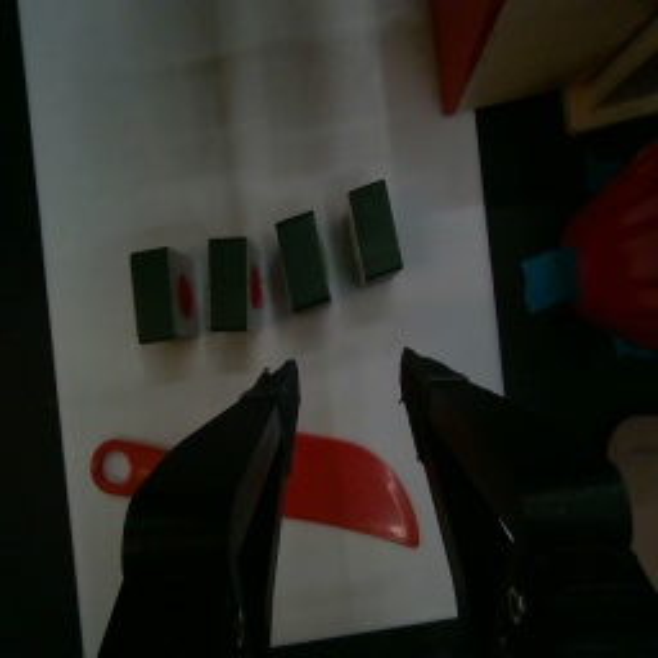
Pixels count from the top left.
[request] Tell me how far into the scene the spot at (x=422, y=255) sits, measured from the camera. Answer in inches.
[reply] The estimated depth of the spot at (x=422, y=255) from the camera is 9.4 inches.
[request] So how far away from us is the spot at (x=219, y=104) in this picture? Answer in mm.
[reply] In camera coordinates, the spot at (x=219, y=104) has a depth of 242 millimeters.
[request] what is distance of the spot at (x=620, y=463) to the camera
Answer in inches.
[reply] The distance from the camera to the spot at (x=620, y=463) is 9.3 inches.
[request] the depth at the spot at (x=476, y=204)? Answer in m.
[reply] The camera sees the spot at (x=476, y=204) at a depth of 0.239 meters.
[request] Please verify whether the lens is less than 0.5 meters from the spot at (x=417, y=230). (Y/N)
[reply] Y
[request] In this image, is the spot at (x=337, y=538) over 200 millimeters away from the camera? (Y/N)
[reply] Y
